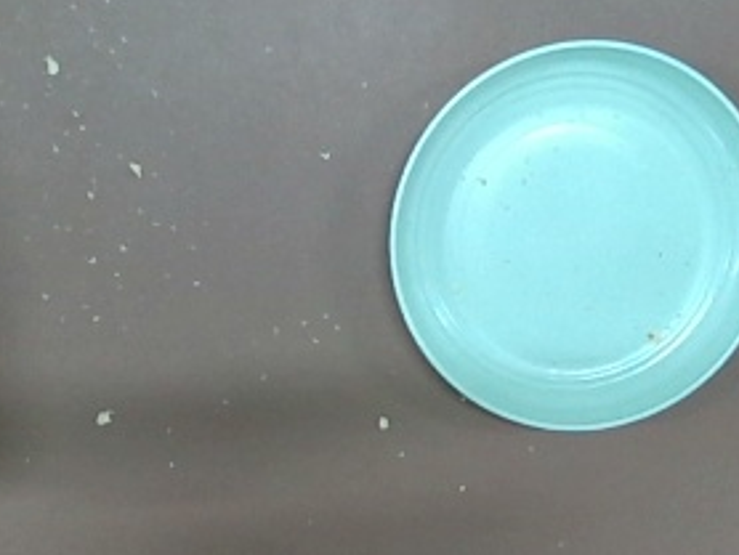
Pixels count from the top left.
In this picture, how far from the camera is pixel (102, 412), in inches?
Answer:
Roughly 21.6in from the viewpoint.
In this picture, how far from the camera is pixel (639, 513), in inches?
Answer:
Roughly 22.5in from the viewpoint.
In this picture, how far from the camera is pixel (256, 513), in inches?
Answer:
Roughly 22.1in from the viewpoint.
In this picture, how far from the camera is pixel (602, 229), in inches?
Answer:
Roughly 21.5in from the viewpoint.
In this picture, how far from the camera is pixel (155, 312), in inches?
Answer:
Roughly 21.5in from the viewpoint.
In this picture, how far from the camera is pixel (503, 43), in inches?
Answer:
Roughly 21.1in from the viewpoint.
